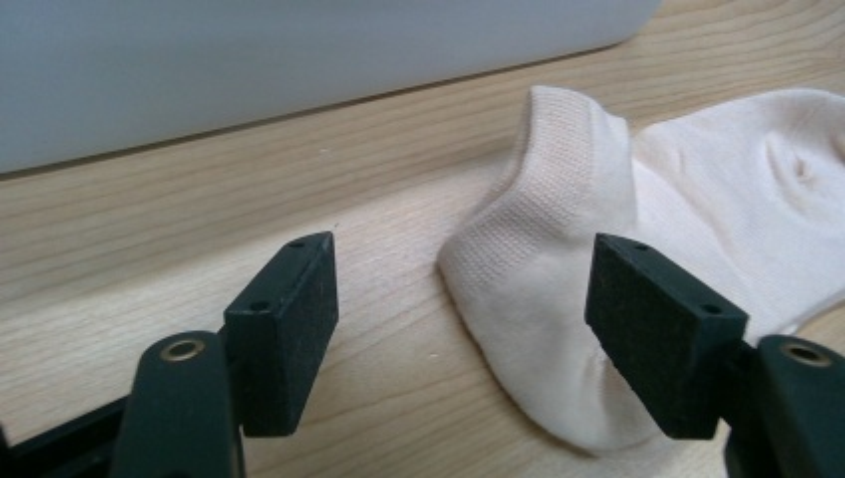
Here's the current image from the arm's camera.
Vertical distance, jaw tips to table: 1.7 centimeters.
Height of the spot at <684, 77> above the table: 0.0 centimeters.
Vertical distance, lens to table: 11.5 centimeters.
